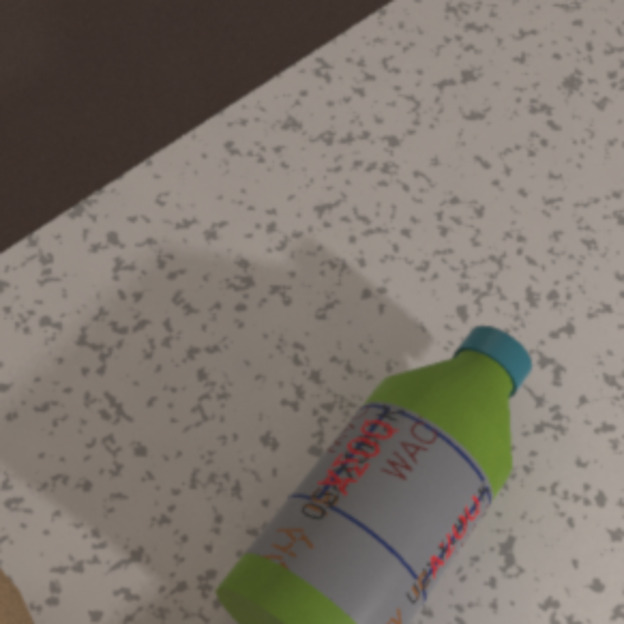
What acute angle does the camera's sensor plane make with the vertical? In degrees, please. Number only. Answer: 58
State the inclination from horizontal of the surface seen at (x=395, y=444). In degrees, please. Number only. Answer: 12
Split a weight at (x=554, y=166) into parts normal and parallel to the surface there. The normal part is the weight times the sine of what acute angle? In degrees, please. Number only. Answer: 90
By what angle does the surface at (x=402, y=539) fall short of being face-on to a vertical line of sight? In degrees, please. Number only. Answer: 28
